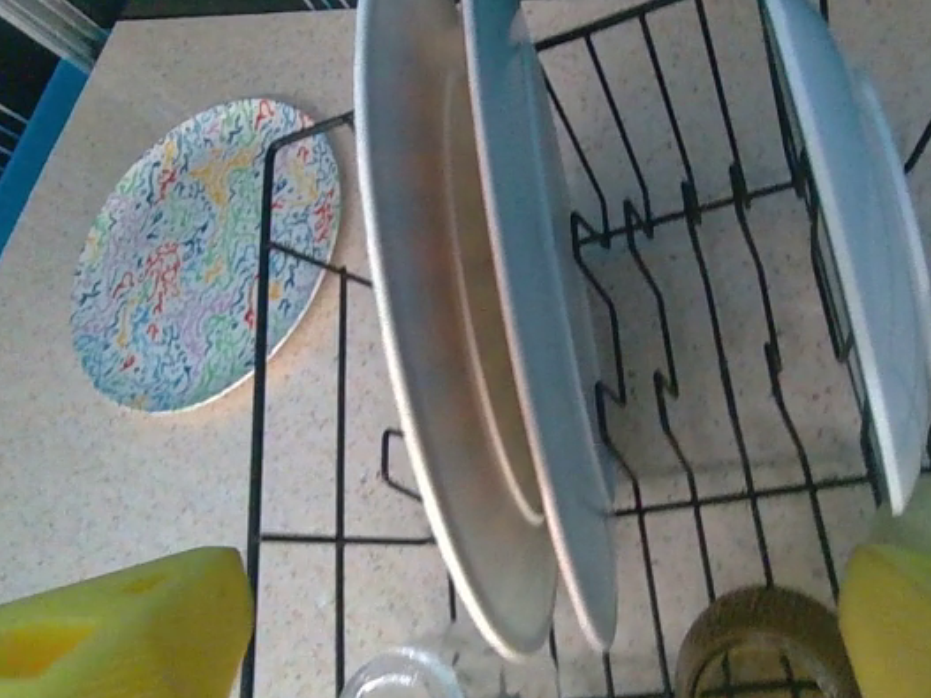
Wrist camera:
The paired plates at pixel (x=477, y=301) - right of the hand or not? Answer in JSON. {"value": false}
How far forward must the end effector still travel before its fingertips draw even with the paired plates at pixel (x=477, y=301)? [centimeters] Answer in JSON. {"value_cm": 10.4}
